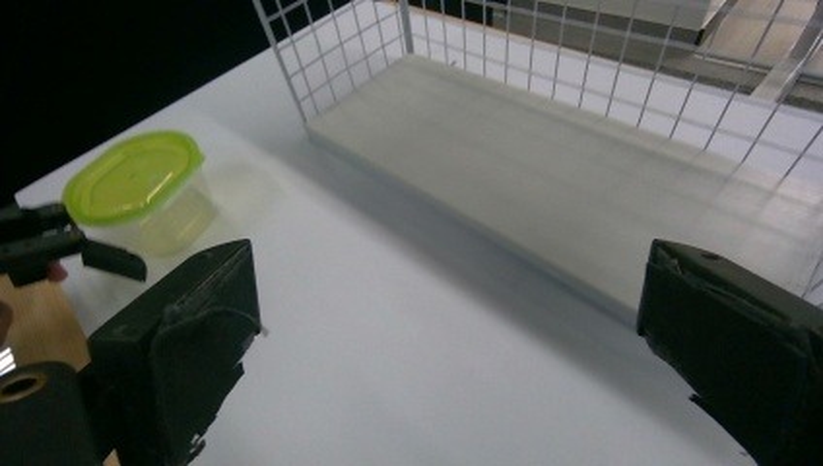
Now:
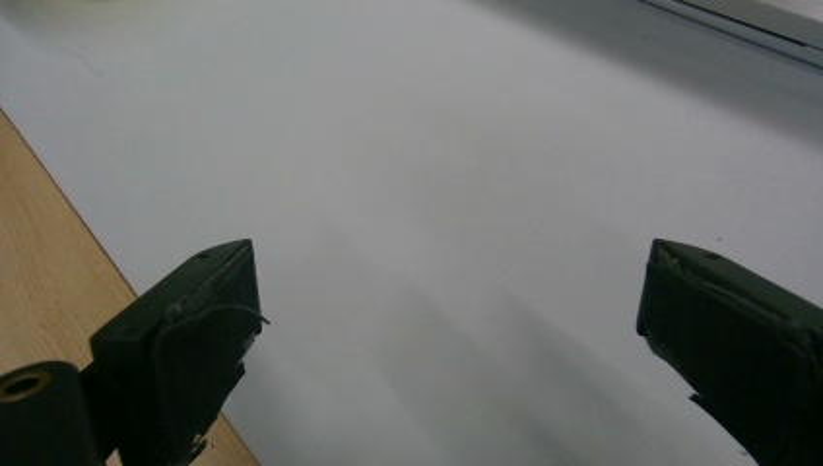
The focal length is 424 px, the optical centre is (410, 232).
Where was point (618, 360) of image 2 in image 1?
out of view
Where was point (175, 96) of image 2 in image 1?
hidden
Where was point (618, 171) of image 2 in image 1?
[506, 426]
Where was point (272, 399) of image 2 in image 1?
out of view
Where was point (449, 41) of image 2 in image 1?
[401, 302]
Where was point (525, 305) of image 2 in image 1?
out of view
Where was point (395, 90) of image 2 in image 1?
[361, 347]
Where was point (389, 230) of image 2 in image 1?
out of view
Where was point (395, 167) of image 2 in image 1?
[357, 418]
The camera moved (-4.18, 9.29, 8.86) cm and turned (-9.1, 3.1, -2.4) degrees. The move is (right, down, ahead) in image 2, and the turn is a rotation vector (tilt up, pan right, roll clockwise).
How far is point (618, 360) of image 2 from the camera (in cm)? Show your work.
Match in image 1: out of view, so can't triangulate
Depth ≈ 12.6 cm
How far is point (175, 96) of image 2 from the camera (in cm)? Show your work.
Match in image 1: hidden, so can't triangulate
Depth ≈ 20.1 cm
